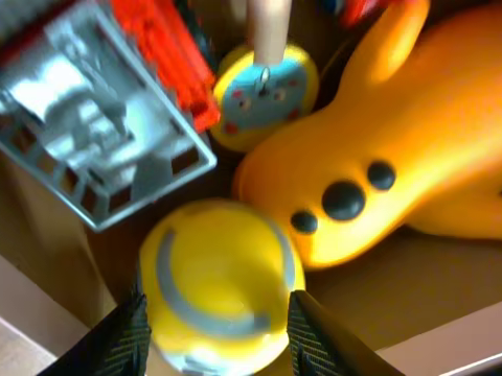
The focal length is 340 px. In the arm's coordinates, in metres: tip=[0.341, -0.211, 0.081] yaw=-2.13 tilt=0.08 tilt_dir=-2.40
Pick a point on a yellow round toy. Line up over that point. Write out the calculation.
Yellow round toy: at (219, 261)
Going straight down, the gripper lands at: (218, 308)
Gap right in the picture ≈ 0.001 m
Gap up in the picture ≈ 0.012 m
Picture right, in the arm's axes = (cos(yaw), sin(yaw)) = (cos(-2.13), sin(-2.13)) = (-0.531, -0.848)
Picture up, in the arm's axes = (-sin(yaw), cos(yaw)) = (0.848, -0.531)
Move = gap right · picture right + gap up · picture up = 0.001 · (-0.531, -0.848) + 0.012 · (0.848, -0.531) = (0.010, -0.007) m
New position = tip + move = (0.341, -0.211) + (0.010, -0.007) = (0.351, -0.218) m
Distance to move = √(0.010² + (-0.007)²) = 0.012 m
Lined up before moving (within 0.02 m)? 0.012 < 0.02, so yes
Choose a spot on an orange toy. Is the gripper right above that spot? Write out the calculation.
Orange toy: at (431, 135)
Going straight down, the gripper lands at: (218, 308)
Gap right in the picture ≈ 0.070 m
Gap up in the picture ≈ 0.039 m
Picture right, in the arm's axes = (cos(yaw), sin(yaw)) = (cos(-2.13), sin(-2.13)) = (-0.531, -0.848)
Picture up, in the arm's axes = (-sin(yaw), cos(yaw)) = (0.848, -0.531)
Move = gap right · picture right + gap up · picture up = 0.070 · (-0.531, -0.848) + 0.039 · (0.848, -0.531) = (-0.004, -0.080) m
New position = tip + move = (0.341, -0.211) + (-0.004, -0.080) = (0.337, -0.291) m
Distance to move = √((-0.004)² + (-0.080)²) = 0.080 m
Lined up (within 0.02 m)? 0.080 ≥ 0.02, so no
